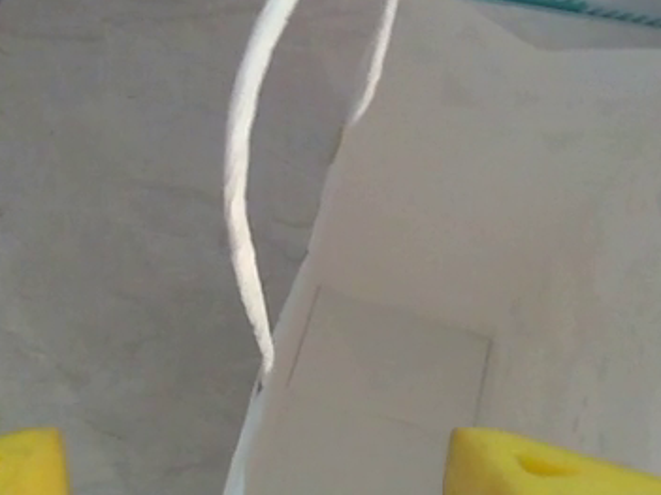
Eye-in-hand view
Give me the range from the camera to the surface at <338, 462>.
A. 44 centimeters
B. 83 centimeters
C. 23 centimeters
A
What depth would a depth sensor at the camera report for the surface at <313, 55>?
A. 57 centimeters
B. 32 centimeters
A
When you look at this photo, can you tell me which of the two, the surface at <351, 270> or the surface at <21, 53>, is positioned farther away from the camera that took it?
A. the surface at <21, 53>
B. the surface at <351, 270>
A
